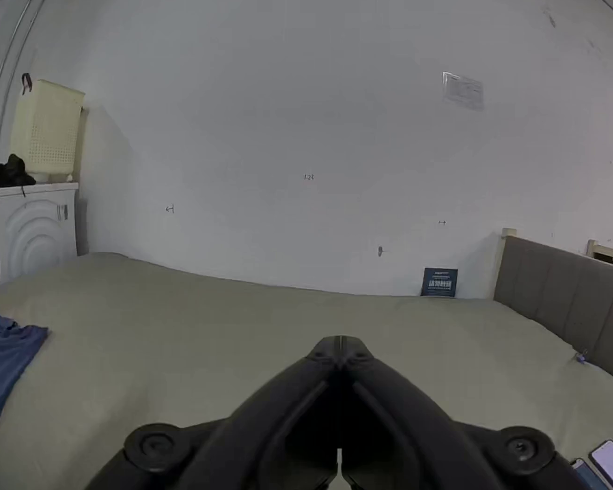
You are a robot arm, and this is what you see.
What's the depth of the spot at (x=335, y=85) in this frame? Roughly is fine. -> around 100 centimetres
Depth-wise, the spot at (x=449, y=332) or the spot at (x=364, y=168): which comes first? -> the spot at (x=449, y=332)
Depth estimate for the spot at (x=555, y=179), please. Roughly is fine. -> around 97 centimetres
